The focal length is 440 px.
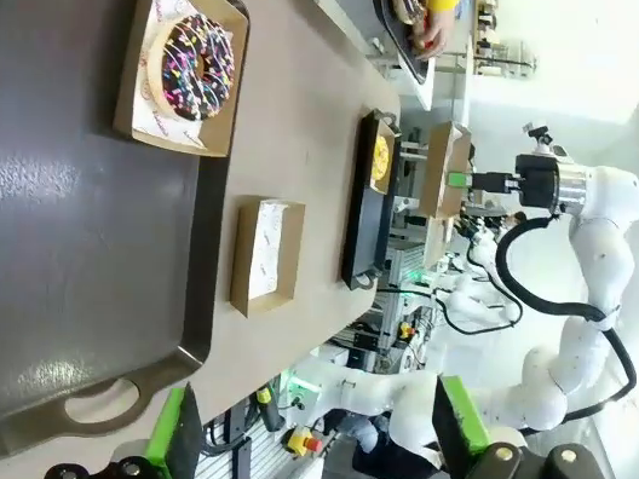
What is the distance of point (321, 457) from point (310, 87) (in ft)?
3.99

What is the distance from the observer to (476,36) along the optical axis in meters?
4.18

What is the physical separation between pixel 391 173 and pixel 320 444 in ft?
2.62

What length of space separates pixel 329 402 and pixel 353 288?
1.179 ft

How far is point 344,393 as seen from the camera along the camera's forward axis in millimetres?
1091

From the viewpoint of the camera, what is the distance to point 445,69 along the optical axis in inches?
156.87

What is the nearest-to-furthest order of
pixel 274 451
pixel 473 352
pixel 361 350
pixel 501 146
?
1. pixel 274 451
2. pixel 361 350
3. pixel 473 352
4. pixel 501 146

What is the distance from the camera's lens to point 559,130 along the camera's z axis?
3898 mm

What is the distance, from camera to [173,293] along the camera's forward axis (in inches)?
16.57

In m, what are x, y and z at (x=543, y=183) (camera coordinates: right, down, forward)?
(0.354, -0.090, 0.627)

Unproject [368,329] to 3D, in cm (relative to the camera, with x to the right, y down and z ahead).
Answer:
(32.5, 59.8, 285.8)

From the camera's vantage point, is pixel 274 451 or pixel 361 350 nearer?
pixel 274 451

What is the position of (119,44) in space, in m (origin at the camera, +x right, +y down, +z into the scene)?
(-0.160, -0.157, 0.302)

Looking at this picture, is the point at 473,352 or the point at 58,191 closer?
the point at 58,191

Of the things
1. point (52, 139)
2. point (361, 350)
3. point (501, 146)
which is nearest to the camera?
point (52, 139)

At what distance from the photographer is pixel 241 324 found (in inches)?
22.20

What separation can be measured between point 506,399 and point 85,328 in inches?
32.42

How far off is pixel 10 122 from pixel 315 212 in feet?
1.78

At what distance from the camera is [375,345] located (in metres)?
2.79

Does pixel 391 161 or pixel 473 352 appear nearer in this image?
pixel 391 161

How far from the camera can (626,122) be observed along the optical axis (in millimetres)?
3495

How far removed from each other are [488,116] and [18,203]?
4.46m

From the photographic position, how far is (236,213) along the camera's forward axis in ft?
1.69
